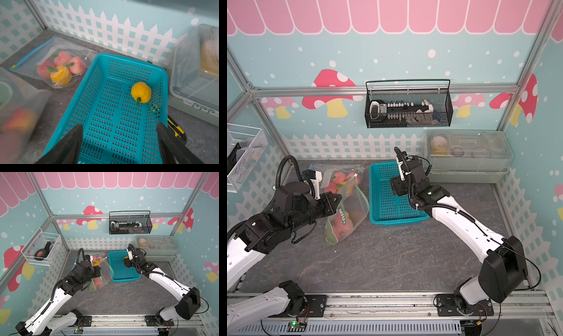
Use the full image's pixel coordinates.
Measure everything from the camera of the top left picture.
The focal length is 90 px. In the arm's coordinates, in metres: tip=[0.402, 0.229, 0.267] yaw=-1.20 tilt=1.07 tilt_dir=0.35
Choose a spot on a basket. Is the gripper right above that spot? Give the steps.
Basket: at (114, 113)
Spot straight below the gripper: (116, 142)
Offset right in the image ≈ -0.009 m
Offset up in the image ≈ 0.086 m
Image right, in the arm's axes = (cos(yaw), sin(yaw)) = (cos(-1.20), sin(-1.20)) = (0.362, -0.932)
Image up, in the arm's axes = (-sin(yaw), cos(yaw)) = (0.932, 0.362)
Move = offset right × image right + offset up × image up = -0.009 × (0.362, -0.932) + 0.086 × (0.932, 0.362) = (0.077, 0.040) m
New position = tip + move = (0.402, 0.229) + (0.077, 0.040) = (0.479, 0.269) m
Distance to move = √(0.077² + 0.040²) = 0.087 m
Lined up (within 0.02 m)? 0.087 ≥ 0.02, so no
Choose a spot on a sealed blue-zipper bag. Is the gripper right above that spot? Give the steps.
Sealed blue-zipper bag: at (57, 66)
Spot straight below the gripper: (116, 142)
Offset right in the image ≈ -0.241 m
Offset up in the image ≈ 0.233 m
Image right, in the arm's axes = (cos(yaw), sin(yaw)) = (cos(-1.20), sin(-1.20)) = (0.362, -0.932)
Image up, in the arm's axes = (-sin(yaw), cos(yaw)) = (0.932, 0.362)
Move = offset right × image right + offset up × image up = -0.241 × (0.362, -0.932) + 0.233 × (0.932, 0.362) = (0.130, 0.309) m
New position = tip + move = (0.402, 0.229) + (0.130, 0.309) = (0.532, 0.538) m
Distance to move = √(0.130² + 0.309²) = 0.335 m
Lined up (within 0.02 m)? 0.335 ≥ 0.02, so no
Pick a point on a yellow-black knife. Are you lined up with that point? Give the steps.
Yellow-black knife: at (176, 129)
Spot straight below the gripper: (116, 142)
Offset right in the image ≈ 0.202 m
Offset up in the image ≈ 0.037 m
Image right, in the arm's axes = (cos(yaw), sin(yaw)) = (cos(-1.20), sin(-1.20)) = (0.362, -0.932)
Image up, in the arm's axes = (-sin(yaw), cos(yaw)) = (0.932, 0.362)
Move = offset right × image right + offset up × image up = 0.202 × (0.362, -0.932) + 0.037 × (0.932, 0.362) = (0.108, -0.175) m
New position = tip + move = (0.402, 0.229) + (0.108, -0.175) = (0.510, 0.054) m
Distance to move = √(0.108² + (-0.175)²) = 0.206 m
Lined up (within 0.02 m)? 0.206 ≥ 0.02, so no
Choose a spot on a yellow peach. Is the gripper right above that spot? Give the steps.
Yellow peach: at (141, 91)
Spot straight below the gripper: (116, 142)
Offset right in the image ≈ 0.084 m
Offset up in the image ≈ 0.140 m
Image right, in the arm's axes = (cos(yaw), sin(yaw)) = (cos(-1.20), sin(-1.20)) = (0.362, -0.932)
Image up, in the arm's axes = (-sin(yaw), cos(yaw)) = (0.932, 0.362)
Move = offset right × image right + offset up × image up = 0.084 × (0.362, -0.932) + 0.140 × (0.932, 0.362) = (0.161, -0.028) m
New position = tip + move = (0.402, 0.229) + (0.161, -0.028) = (0.563, 0.201) m
Distance to move = √(0.161² + (-0.028)²) = 0.163 m
Lined up (within 0.02 m)? 0.163 ≥ 0.02, so no
